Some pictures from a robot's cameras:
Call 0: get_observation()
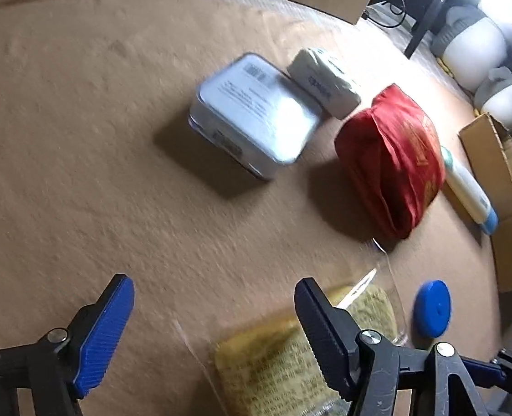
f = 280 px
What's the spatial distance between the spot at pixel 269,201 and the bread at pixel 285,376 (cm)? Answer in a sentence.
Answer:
The 3D distance between the spot at pixel 269,201 and the bread at pixel 285,376 comes to 10.3 centimetres.
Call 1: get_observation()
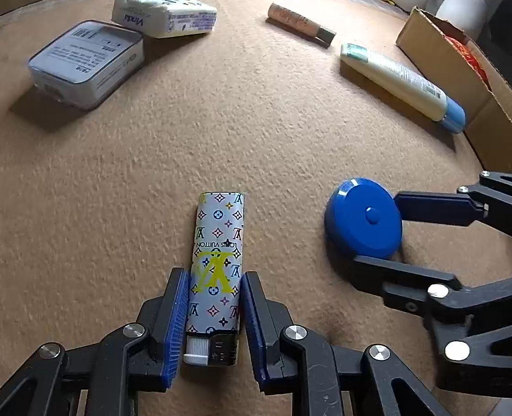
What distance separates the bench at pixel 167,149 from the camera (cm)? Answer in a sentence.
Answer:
The bench at pixel 167,149 appears at a camera distance of 16.0 centimetres.
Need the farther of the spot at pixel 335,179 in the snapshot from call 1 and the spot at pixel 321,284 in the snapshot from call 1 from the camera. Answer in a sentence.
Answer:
Checking the spot at pixel 335,179 in the snapshot from call 1 against the spot at pixel 321,284 in the snapshot from call 1, the farther from the camera turns out to be the spot at pixel 335,179 in the snapshot from call 1.
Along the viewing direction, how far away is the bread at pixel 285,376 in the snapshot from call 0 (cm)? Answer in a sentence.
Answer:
The camera is separated from the bread at pixel 285,376 in the snapshot from call 0 by 11.9 centimetres.
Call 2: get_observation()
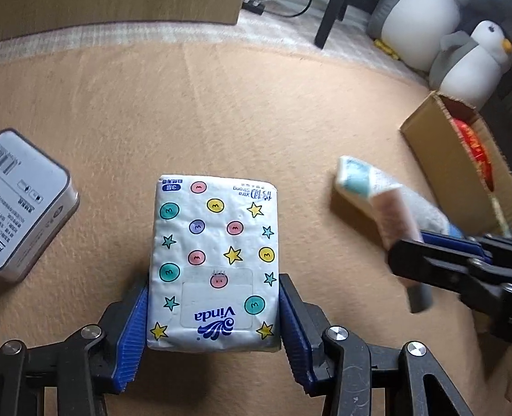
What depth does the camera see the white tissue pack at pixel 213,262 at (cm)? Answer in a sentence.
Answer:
The distance between the lens and the white tissue pack at pixel 213,262 is 10.5 centimetres.
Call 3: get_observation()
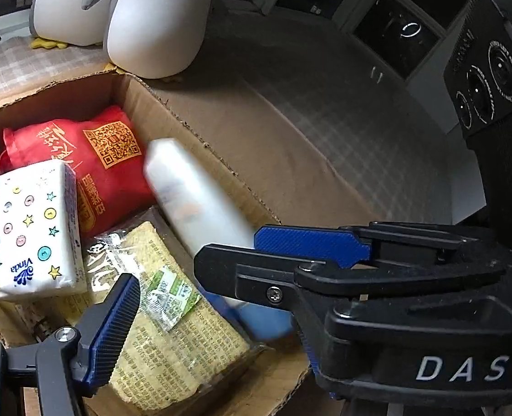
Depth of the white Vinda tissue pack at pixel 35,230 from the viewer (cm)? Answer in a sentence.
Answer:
The white Vinda tissue pack at pixel 35,230 is at a depth of 11.2 centimetres.
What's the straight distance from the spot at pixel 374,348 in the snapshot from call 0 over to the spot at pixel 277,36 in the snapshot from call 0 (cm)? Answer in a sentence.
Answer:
Between the spot at pixel 374,348 in the snapshot from call 0 and the spot at pixel 277,36 in the snapshot from call 0, the distance is 27.5 centimetres.
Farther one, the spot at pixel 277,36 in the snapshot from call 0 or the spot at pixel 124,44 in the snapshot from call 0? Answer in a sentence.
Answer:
Depth comparison of the spot at pixel 277,36 in the snapshot from call 0 and the spot at pixel 124,44 in the snapshot from call 0: the farther is the spot at pixel 277,36 in the snapshot from call 0.
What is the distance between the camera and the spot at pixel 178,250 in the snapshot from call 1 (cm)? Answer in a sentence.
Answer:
From the lens, the spot at pixel 178,250 in the snapshot from call 1 is about 13.7 centimetres away.
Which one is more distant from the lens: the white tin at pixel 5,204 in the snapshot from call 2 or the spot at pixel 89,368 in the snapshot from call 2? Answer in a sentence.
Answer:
Comparing how far the white tin at pixel 5,204 in the snapshot from call 2 and the spot at pixel 89,368 in the snapshot from call 2 are from the camera, the farther is the white tin at pixel 5,204 in the snapshot from call 2.
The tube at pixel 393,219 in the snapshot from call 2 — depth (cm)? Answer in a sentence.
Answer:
The distance from the camera to the tube at pixel 393,219 in the snapshot from call 2 is 11.9 centimetres.
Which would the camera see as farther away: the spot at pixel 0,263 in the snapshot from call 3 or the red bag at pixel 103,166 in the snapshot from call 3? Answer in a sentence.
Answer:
For the spot at pixel 0,263 in the snapshot from call 3 versus the red bag at pixel 103,166 in the snapshot from call 3, the deeper object is the red bag at pixel 103,166 in the snapshot from call 3.
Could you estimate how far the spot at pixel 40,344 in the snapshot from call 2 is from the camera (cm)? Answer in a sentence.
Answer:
The camera sees the spot at pixel 40,344 in the snapshot from call 2 at a depth of 10.3 centimetres.
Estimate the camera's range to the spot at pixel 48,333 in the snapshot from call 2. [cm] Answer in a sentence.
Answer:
The depth of the spot at pixel 48,333 in the snapshot from call 2 is 10.8 centimetres.
